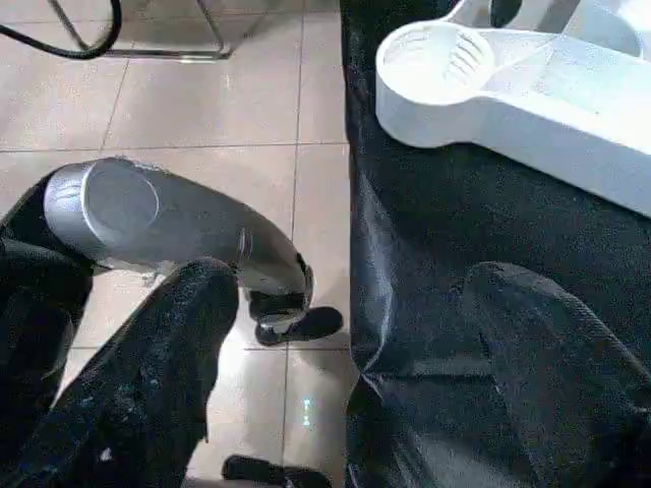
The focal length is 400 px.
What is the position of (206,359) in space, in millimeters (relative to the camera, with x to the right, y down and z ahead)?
(-23, 22, 81)

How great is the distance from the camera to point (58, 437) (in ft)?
0.172

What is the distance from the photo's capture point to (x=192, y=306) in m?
0.076

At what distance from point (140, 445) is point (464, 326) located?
5.46 inches

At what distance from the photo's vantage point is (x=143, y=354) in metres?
0.064

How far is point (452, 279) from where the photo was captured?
17.7 cm

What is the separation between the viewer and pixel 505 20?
226 mm

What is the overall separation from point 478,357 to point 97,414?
144 millimetres

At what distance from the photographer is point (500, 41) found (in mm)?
210

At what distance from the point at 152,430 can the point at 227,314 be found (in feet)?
0.111

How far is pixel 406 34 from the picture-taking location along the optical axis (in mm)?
202

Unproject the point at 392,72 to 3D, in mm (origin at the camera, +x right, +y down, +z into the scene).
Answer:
(34, -87, 199)

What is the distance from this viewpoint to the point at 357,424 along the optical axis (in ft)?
0.520
